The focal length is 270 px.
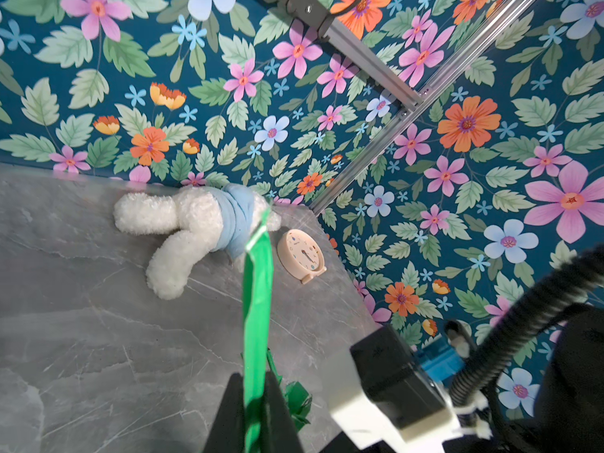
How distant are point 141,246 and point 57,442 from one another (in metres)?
0.26

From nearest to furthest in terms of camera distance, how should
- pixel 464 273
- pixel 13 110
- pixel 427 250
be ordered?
1. pixel 13 110
2. pixel 464 273
3. pixel 427 250

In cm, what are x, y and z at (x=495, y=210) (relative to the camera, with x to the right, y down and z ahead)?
(42.6, -3.3, 69.9)

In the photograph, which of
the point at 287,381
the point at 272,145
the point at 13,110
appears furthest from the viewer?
the point at 272,145

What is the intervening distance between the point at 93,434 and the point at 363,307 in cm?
66.2

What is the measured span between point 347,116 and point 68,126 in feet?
1.93

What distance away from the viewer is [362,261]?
0.90 m

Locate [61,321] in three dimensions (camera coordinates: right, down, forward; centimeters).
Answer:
(-30.6, 11.3, 29.7)

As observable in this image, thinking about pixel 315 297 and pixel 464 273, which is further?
pixel 464 273

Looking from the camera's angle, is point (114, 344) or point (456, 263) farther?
point (456, 263)

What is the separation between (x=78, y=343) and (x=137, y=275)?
4.78 inches

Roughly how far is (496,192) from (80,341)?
2.748 feet

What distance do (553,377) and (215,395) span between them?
373mm

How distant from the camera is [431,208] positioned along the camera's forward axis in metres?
0.78

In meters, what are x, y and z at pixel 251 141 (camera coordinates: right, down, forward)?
(-0.119, -0.178, 0.603)

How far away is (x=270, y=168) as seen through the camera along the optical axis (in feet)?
2.32

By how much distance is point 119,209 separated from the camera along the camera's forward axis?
39.9 cm

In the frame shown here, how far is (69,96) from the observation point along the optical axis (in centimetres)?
34.8

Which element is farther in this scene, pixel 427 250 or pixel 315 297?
pixel 427 250

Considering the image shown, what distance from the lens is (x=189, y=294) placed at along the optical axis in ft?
1.45

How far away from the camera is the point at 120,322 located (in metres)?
0.34

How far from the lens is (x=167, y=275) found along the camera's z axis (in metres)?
0.38

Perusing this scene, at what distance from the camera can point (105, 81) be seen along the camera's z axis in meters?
0.36
